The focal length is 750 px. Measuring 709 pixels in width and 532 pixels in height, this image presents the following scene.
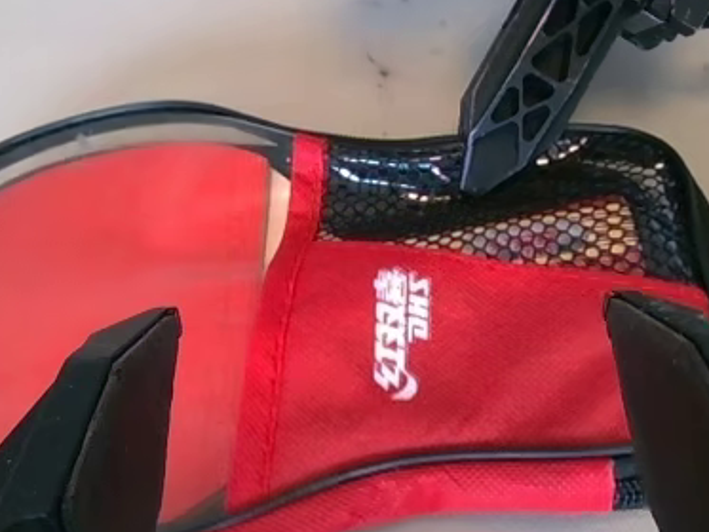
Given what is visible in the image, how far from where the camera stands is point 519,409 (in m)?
0.189

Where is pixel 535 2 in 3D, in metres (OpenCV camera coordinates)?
(0.055, -0.081, 0.235)

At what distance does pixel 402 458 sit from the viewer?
7.30 inches

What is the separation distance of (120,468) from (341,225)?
0.153m

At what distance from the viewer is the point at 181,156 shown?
0.889 feet

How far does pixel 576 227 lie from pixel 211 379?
114mm

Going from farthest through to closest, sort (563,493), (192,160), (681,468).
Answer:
(192,160) → (563,493) → (681,468)

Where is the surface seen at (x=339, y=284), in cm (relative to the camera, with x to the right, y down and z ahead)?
(-0.4, 0.5, 21.4)

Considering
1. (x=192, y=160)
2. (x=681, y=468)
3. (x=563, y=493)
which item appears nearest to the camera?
(x=681, y=468)

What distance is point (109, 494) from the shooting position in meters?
0.087

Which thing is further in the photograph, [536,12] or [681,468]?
[536,12]

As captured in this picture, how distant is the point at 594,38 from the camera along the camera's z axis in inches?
9.29

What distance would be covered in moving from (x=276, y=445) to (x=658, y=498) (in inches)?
4.37

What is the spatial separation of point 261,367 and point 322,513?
1.73 inches

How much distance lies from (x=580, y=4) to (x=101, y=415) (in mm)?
200

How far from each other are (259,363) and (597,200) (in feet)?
0.365

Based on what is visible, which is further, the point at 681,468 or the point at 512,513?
the point at 512,513

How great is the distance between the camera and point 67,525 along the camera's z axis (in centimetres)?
7.5

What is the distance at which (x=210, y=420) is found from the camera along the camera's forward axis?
202mm

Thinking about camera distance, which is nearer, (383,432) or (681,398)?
(681,398)

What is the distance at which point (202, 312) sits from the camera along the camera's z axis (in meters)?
0.227

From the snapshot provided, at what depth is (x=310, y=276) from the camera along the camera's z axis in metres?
0.218

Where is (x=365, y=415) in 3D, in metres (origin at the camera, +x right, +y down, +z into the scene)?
(0.003, 0.039, 0.192)
